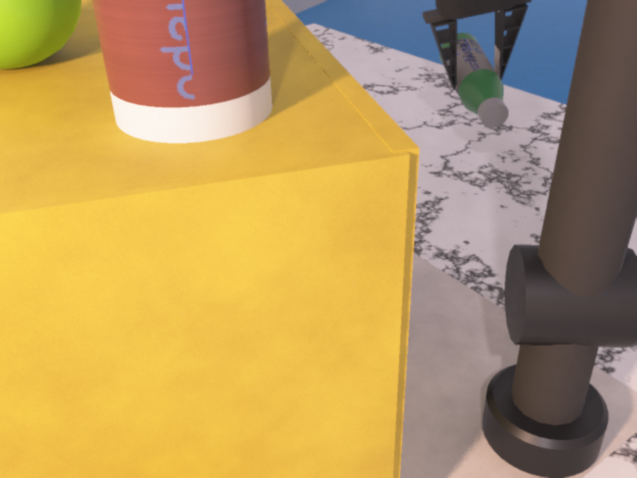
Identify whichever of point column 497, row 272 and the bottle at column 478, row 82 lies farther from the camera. The bottle at column 478, row 82 is further away.
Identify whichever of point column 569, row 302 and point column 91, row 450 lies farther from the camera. Point column 569, row 302 is further away.
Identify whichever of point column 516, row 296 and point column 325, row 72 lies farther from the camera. Point column 516, row 296 is further away.
